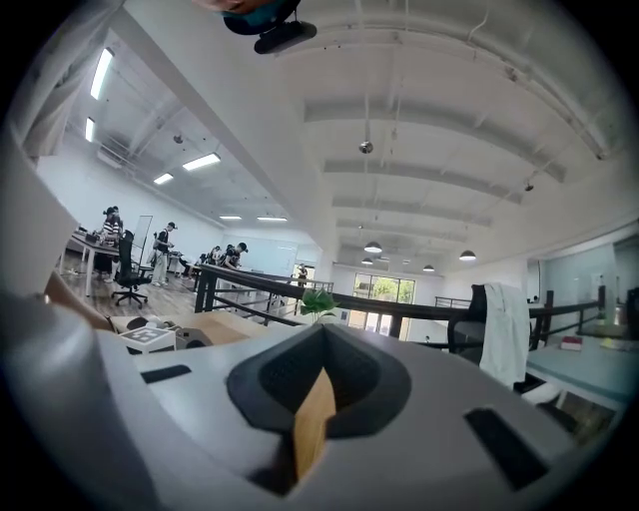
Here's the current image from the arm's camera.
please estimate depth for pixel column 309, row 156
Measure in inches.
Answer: 104.0
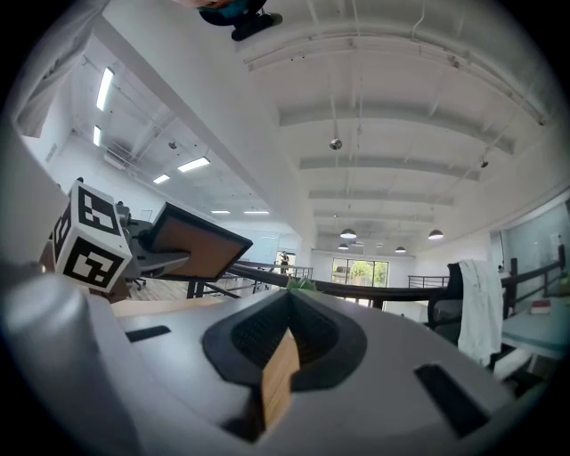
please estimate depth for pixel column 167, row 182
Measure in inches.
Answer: 172.1
